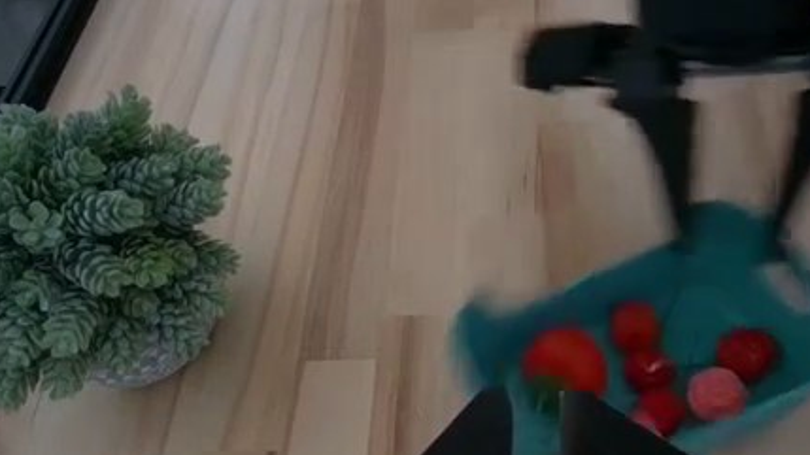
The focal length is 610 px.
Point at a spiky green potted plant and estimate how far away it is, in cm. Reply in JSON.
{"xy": [65, 272], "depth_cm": 24.8}
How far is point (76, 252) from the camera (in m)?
0.248
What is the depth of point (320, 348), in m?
0.338
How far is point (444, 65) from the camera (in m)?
0.441
